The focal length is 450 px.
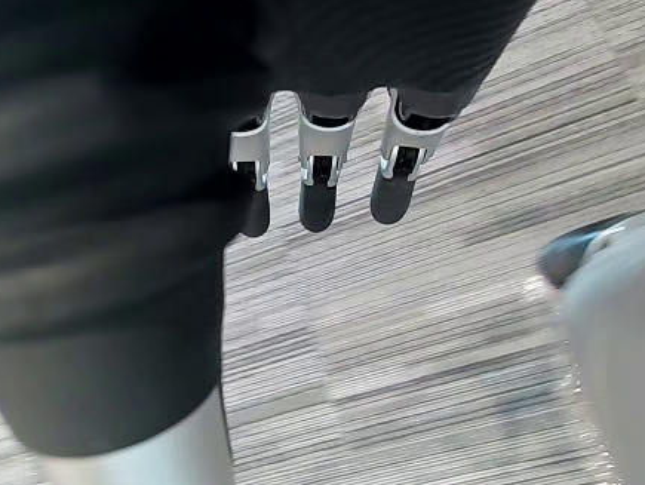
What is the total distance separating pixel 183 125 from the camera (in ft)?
0.166

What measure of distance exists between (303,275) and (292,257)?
0.095ft

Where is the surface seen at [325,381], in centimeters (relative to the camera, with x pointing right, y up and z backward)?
(0.4, -17.9, -56.9)

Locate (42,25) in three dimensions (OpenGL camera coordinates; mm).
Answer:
(-24, 19, -38)

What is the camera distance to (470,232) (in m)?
0.563

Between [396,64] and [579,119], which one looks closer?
[396,64]

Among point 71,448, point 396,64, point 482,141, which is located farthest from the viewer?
point 482,141

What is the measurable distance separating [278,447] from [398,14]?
1.909 feet

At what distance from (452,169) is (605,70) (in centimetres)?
20.3

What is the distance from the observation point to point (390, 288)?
0.573 m

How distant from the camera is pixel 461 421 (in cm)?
52.9

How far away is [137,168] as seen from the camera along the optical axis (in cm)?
4.9

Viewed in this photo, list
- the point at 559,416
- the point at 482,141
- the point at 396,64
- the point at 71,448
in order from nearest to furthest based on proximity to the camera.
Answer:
the point at 71,448 < the point at 396,64 < the point at 559,416 < the point at 482,141

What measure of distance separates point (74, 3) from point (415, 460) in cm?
58.1

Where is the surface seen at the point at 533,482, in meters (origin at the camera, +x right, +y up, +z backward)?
(0.231, -0.265, -0.502)

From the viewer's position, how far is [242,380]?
59.2cm

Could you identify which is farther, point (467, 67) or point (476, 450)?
point (476, 450)

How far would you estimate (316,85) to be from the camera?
0.084 meters

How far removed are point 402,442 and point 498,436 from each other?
0.352 feet

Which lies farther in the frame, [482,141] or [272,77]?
[482,141]

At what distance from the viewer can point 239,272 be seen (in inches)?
24.49

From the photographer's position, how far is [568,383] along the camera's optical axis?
513mm

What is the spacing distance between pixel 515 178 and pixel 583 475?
0.337 metres
